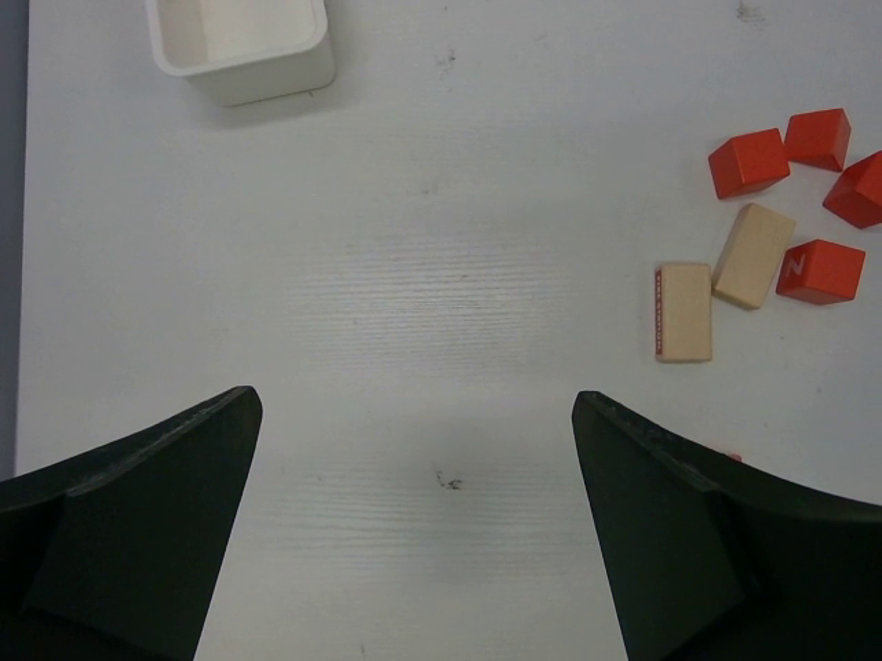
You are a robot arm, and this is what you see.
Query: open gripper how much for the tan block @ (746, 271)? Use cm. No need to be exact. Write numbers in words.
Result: three centimetres
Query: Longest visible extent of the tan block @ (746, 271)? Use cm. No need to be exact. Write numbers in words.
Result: six centimetres
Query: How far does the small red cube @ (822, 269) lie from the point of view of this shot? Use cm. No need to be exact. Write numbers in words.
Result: thirty-one centimetres
